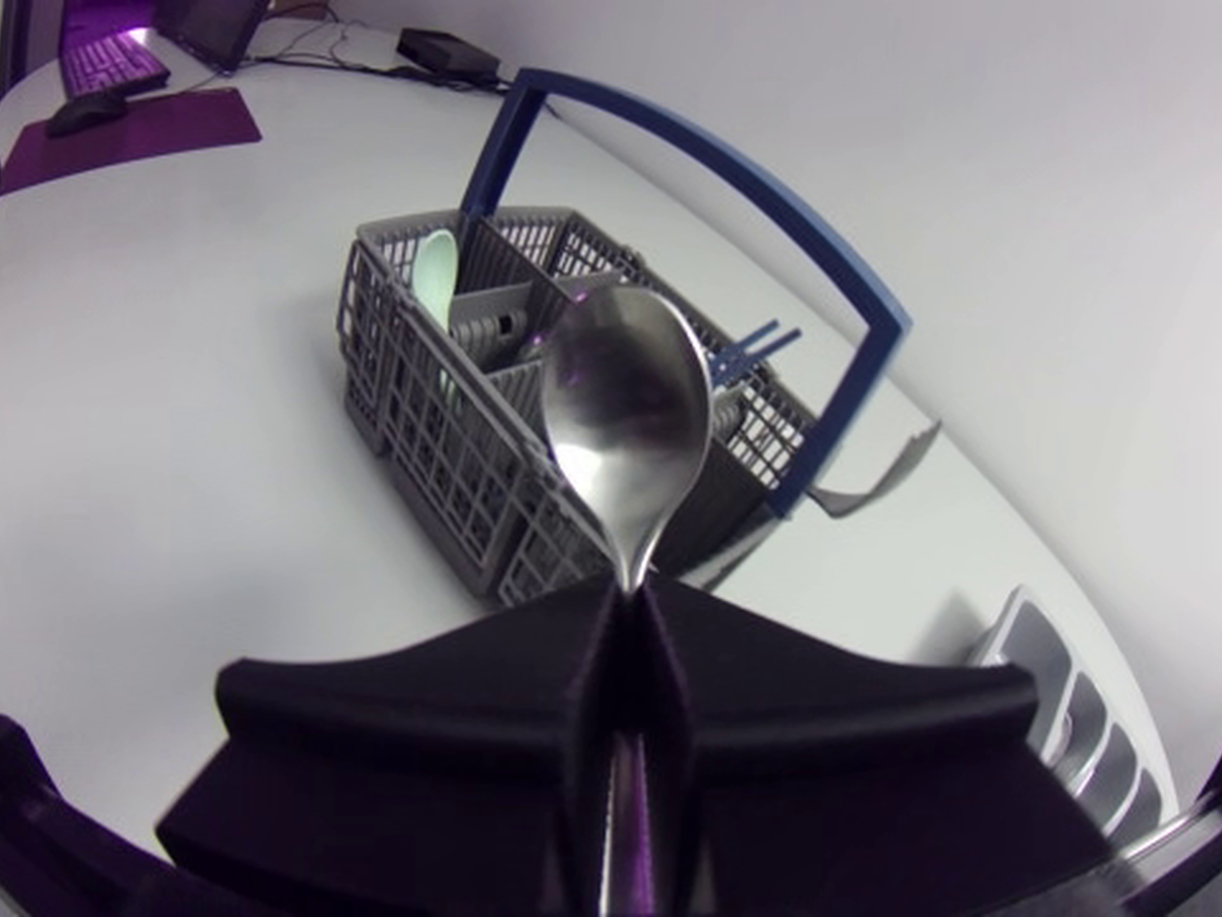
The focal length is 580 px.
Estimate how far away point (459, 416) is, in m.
0.22
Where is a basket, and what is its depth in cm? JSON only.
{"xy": [441, 398], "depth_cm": 22.5}
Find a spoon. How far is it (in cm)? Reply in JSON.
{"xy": [622, 365], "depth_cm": 10.5}
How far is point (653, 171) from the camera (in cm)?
83.6
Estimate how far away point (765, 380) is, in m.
0.29
